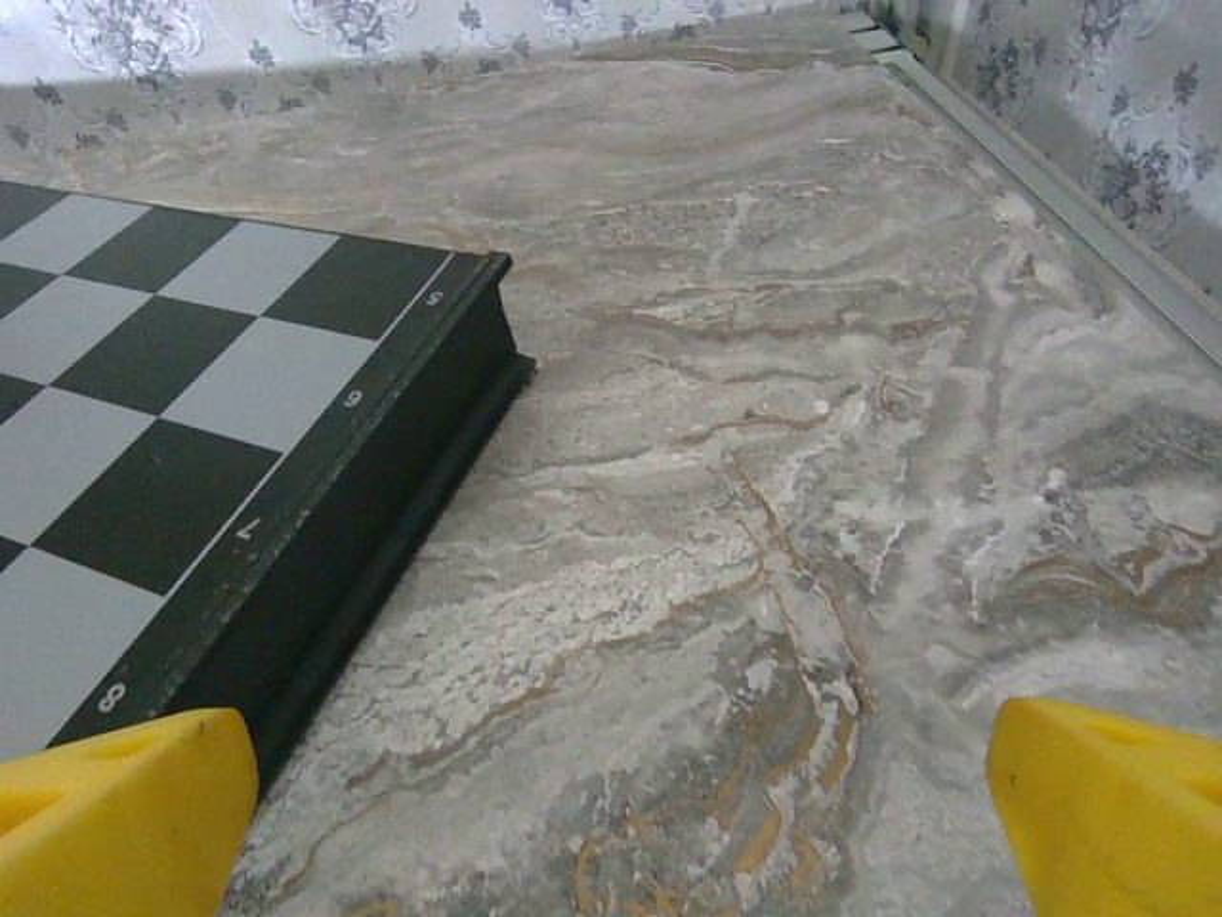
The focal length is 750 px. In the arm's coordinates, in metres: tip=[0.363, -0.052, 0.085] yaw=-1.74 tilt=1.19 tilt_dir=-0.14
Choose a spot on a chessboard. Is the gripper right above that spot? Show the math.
Chessboard: at (249, 405)
Where the gripper would land: (657, 882)
Error right in the picture ≈ -0.093 m
Error up in the picture ≈ 0.098 m
Picture right, in the arm's axes = (cos(yaw), sin(yaw)) = (cos(-1.74), sin(-1.74)) = (-0.168, -0.986)
Picture up, in the arm's axes = (-sin(yaw), cos(yaw)) = (0.986, -0.168)
Move = error right × picture right + error up × picture up = -0.093 × (-0.168, -0.986) + 0.098 × (0.986, -0.168) = (0.112, 0.075) m
Target = tip + move = (0.363, -0.052) + (0.112, 0.075) = (0.475, 0.023) m
Length of the move = √(0.112² + 0.075²) = 0.135 m
Lined up (within 0.02 m)? 0.135 ≥ 0.02, so no
